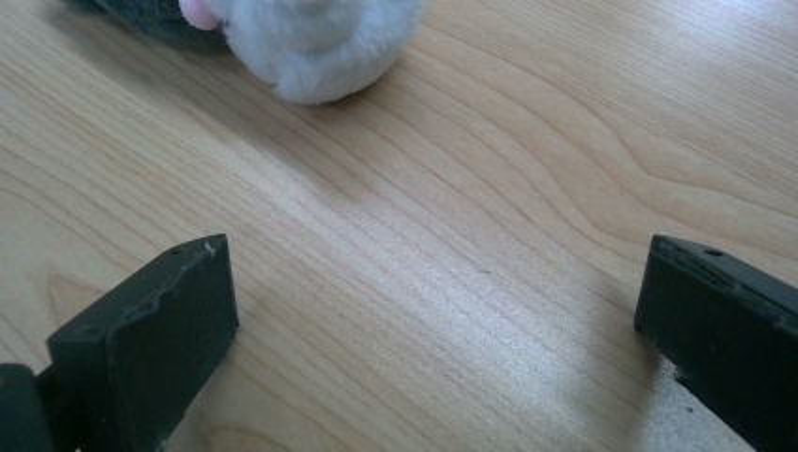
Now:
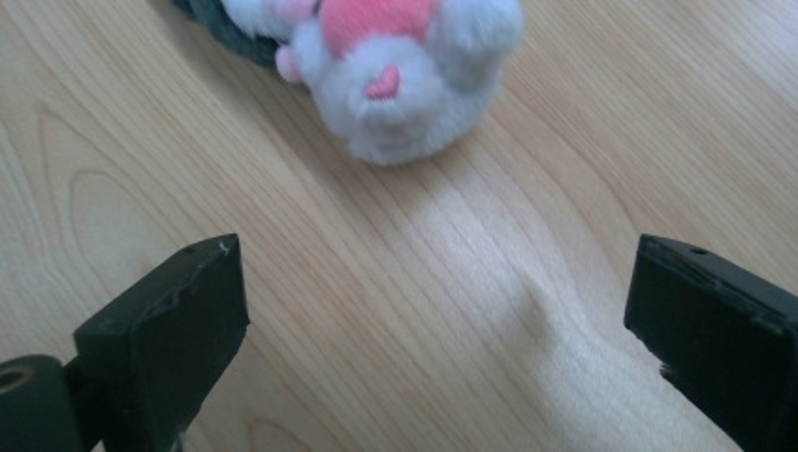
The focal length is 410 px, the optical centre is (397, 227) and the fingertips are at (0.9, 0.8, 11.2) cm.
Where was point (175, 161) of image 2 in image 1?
[86, 158]
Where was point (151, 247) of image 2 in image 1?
[59, 253]
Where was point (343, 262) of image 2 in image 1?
[297, 220]
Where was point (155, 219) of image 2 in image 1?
[63, 222]
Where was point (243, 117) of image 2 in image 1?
[162, 103]
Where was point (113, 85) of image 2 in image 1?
[7, 100]
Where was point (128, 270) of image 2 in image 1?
[30, 285]
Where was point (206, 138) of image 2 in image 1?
[120, 130]
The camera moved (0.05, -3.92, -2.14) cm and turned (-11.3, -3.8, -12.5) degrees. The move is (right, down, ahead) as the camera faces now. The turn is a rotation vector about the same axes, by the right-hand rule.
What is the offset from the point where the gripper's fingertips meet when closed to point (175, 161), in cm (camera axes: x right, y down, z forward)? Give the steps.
Same point in image 1: (86, 158)
Lens distortion: small
Corrected for the turn = (86, 158) rotated by (11.3, 3.8, 12.5) degrees = (138, 11)
Shift in y = 11 - 161 = -150 px
Pixels from centre = 11 - 227 = -216 px
Depth = (focal length * move down - pixels from centre * move ahead) / shift = (410 * (-3.92) - (-216) * (-2.14)) / (-150) = (-1607.2 - 462.24) / (-150) = -2069.44 / (-150) = 13.8 cm
Right of the camera = (x - centre x) * depth / focal length = (175 - 397) * 13.8 / 410 = -7.5 cm
Down from the camera = (y - centre y) * depth / focal length = (161 - 227) * 13.8 / 410 = -2.2 cm
From the fingertips = (right, down, depth) - fingertips = (-7.5, -2.2, 13.8) - (0.9, 0.8, 11.2) = (-8.4, -3.0, 2.6) cm
Between the fingers? no
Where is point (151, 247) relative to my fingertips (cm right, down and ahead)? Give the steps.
Same point in image 1: (59, 253)
Lens distortion: small
Corrected for the turn = (59, 253) rotated by (11.3, 3.8, 12.5) degrees = (106, 104)
Shift in y = 104 - 247 = -143 px
Pixels from centre = 104 - 227 = -123 px
Depth = (focal length * move down - pixels from centre * move ahead) / shift = (410 * (-3.92) - (-123) * (-2.14)) / (-143) = (-1607.2 - 263.22) / (-143) = -1870.42 / (-143) = 13.1 cm
Right of the camera = (x - centre x) * depth / focal length = (151 - 397) * 13.1 / 410 = -7.9 cm
Down from the camera = (y - centre y) * depth / focal length = (247 - 227) * 13.1 / 410 = 0.6 cm
From the fingertips = (right, down, depth) - fingertips = (-7.9, 0.6, 13.1) - (0.9, 0.8, 11.2) = (-8.8, -0.2, 1.9) cm
Between the fingers? no
